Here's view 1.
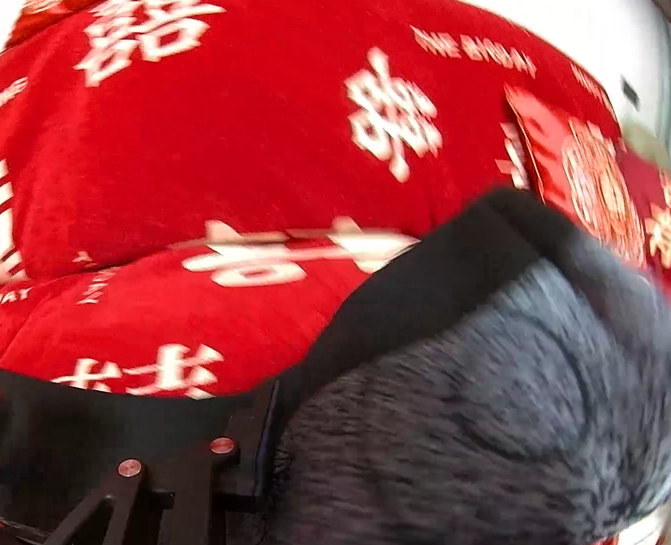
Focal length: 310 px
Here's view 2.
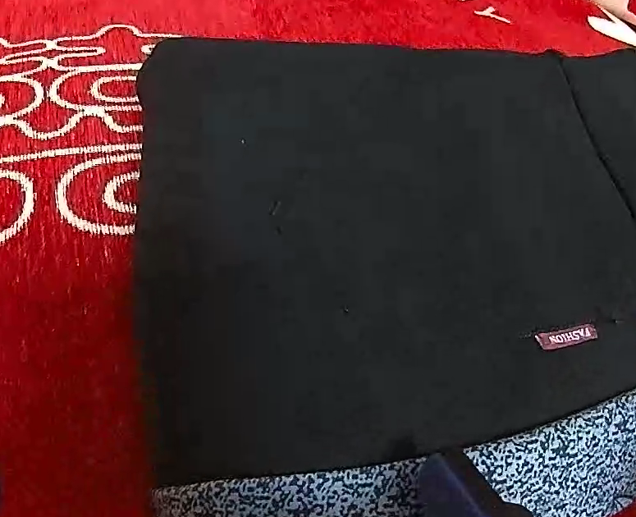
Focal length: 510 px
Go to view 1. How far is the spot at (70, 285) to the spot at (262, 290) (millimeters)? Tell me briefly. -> ~366 mm
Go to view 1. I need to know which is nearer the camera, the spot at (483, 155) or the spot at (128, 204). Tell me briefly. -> I'd say the spot at (128, 204).
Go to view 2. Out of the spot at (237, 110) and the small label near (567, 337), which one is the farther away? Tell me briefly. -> The spot at (237, 110), it's more distant.
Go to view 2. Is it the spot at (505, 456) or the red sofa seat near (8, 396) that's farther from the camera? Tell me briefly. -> The red sofa seat near (8, 396), it's more distant.
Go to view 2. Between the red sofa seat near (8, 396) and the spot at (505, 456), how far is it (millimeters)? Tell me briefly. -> Around 164 mm, point to point.
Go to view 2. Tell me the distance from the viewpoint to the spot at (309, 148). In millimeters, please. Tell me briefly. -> The depth is 168 mm.
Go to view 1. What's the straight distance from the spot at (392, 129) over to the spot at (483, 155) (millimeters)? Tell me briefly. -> Approximately 177 mm.
